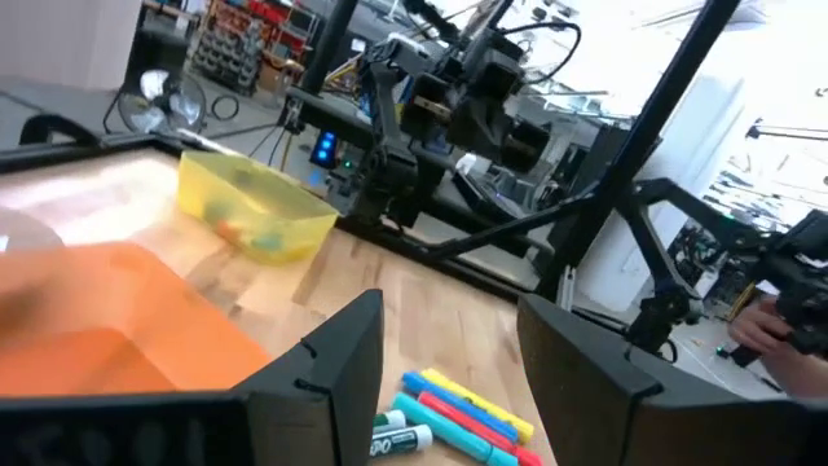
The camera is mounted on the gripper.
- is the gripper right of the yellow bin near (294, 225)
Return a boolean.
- True
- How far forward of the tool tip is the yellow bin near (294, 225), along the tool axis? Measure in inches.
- 14.6 in.
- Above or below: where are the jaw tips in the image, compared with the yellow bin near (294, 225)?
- Below.
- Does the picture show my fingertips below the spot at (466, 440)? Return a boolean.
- False.
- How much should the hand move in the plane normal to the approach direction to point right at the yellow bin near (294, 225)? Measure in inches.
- Left: 6.2 in and down: 4.0 in.
